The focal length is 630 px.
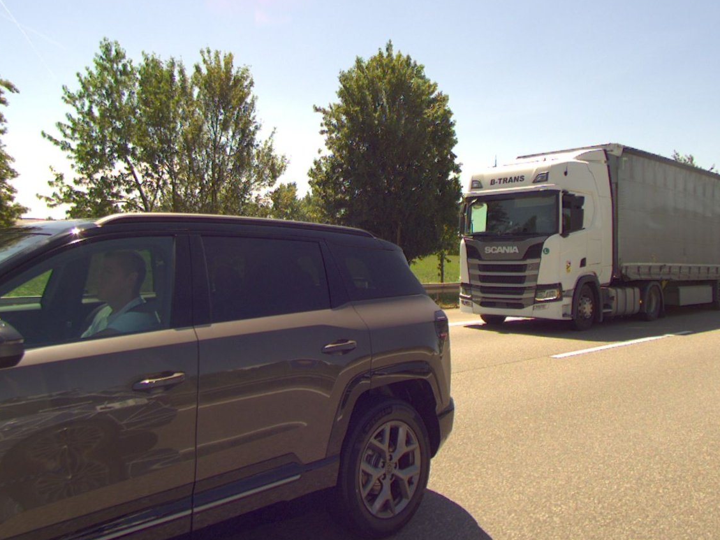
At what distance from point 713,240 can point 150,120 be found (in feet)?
56.0

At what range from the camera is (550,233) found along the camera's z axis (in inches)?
527

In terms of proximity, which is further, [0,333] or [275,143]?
[275,143]

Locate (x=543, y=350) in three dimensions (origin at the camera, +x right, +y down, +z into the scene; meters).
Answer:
(2.88, 1.22, 10.45)

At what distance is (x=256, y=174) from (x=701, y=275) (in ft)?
45.2

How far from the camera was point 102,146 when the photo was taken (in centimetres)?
1818

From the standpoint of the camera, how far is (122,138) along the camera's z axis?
18.5 m

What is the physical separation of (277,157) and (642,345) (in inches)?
560

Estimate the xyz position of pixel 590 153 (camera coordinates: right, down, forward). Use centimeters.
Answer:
(506, -251, 1463)

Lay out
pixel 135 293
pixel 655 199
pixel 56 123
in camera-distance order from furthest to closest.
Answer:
pixel 56 123 → pixel 655 199 → pixel 135 293

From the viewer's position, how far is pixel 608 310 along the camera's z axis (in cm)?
1525

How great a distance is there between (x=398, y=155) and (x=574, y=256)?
1273 cm

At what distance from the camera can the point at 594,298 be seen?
14.3m

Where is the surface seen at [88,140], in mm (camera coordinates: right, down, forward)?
(-8889, -4085, 19880)

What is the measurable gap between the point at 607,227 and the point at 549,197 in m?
1.66

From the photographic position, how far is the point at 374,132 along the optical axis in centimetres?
2658

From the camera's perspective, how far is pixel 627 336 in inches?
497

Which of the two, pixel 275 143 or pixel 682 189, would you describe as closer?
pixel 682 189

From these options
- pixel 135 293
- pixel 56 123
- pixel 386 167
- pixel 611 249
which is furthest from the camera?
pixel 386 167

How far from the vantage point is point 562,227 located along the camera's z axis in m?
13.5

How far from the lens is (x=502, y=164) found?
48.6ft

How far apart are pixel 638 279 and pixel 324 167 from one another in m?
13.9

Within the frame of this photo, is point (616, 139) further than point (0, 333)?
Yes
